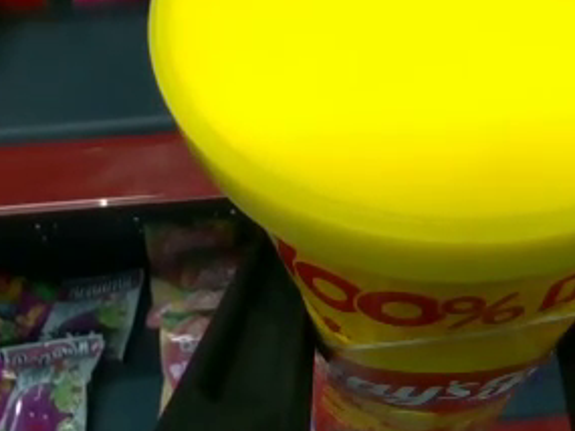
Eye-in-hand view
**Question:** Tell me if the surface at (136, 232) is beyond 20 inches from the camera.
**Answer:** Yep

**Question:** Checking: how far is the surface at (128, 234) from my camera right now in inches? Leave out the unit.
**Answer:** 35.7

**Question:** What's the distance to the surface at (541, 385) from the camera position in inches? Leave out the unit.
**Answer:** 26.5

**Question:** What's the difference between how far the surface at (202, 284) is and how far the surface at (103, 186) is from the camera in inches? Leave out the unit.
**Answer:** 16.2

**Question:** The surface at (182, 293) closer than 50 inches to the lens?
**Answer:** Yep

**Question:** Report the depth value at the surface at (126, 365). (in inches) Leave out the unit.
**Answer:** 30.6

